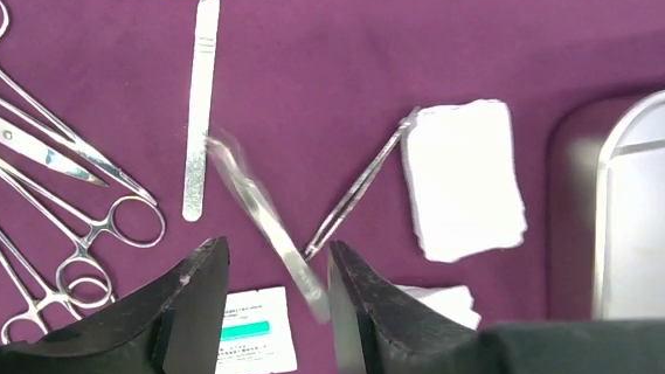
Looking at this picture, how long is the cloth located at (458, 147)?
About 0.070 m

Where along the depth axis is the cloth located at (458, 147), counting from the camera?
About 0.209 m

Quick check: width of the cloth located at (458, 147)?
About 0.049 m

